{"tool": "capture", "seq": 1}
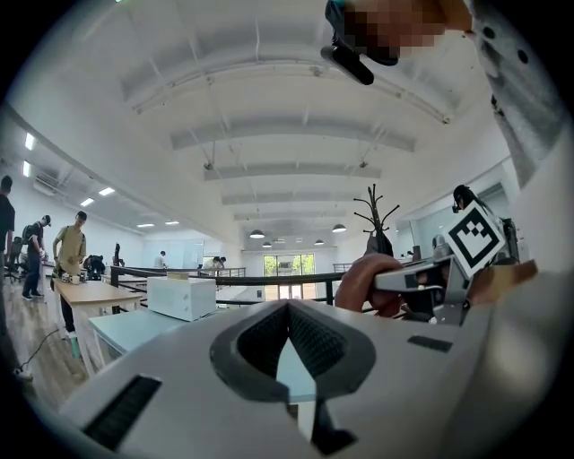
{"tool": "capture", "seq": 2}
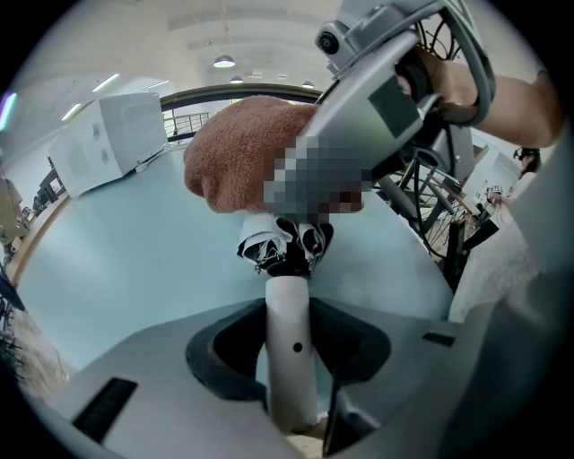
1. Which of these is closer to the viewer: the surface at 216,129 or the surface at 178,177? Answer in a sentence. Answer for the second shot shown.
For the surface at 216,129 versus the surface at 178,177, closer to the camera is the surface at 216,129.
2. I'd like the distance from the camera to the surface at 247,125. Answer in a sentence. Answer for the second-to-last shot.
In camera coordinates, the surface at 247,125 has a depth of 2.24m.
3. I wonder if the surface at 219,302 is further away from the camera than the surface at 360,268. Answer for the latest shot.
No.
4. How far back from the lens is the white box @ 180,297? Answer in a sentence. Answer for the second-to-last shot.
The picture puts the white box @ 180,297 at a depth of 0.67m.
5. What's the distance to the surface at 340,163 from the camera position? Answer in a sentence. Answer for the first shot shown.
The camera sees the surface at 340,163 at a depth of 3.43m.
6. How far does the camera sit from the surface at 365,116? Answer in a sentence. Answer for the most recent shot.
From where the picture was taken, the surface at 365,116 is about 0.04m away.
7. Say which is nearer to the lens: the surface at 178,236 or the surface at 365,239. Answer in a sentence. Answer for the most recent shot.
In the comparison between the surface at 178,236 and the surface at 365,239, the closer to the camera is the surface at 178,236.
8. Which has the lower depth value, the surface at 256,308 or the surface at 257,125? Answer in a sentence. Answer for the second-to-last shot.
Between the surface at 256,308 and the surface at 257,125, the one closer to the camera is the surface at 256,308.
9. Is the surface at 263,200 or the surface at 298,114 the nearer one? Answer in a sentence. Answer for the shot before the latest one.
Of the surface at 263,200 and the surface at 298,114, the shallower in depth is the surface at 298,114.
